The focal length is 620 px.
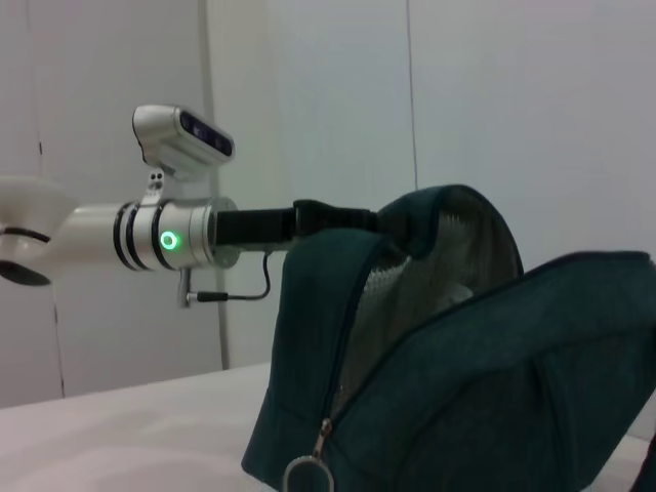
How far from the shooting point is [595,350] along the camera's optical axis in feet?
1.063

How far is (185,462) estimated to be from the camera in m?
0.588

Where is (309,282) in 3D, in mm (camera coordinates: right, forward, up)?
(-16, 381, -21)

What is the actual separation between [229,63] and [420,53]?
701 millimetres

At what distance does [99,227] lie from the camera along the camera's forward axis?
501mm

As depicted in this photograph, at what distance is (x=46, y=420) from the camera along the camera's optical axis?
710 mm

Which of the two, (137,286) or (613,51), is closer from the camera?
(613,51)

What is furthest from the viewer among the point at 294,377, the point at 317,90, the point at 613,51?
the point at 317,90

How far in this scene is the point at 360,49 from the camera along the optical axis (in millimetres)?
898

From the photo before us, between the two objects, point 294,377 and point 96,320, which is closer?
point 294,377

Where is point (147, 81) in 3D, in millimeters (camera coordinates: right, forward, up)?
(-438, 1460, 391)

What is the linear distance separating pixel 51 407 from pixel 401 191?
519 mm

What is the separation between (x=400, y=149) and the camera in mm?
841

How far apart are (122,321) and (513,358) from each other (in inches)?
51.12

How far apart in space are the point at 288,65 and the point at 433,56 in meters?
0.400

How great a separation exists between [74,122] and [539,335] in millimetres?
1324

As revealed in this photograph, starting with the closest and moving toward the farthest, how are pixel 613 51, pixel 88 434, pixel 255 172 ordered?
pixel 613 51 → pixel 88 434 → pixel 255 172

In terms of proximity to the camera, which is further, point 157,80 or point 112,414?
point 157,80

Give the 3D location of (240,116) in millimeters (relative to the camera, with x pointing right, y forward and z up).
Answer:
(-205, 1348, 288)

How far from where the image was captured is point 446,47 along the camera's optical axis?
29.24 inches

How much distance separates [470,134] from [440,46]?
0.119 m

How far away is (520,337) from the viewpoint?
313 millimetres

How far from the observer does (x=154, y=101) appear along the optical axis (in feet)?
4.814
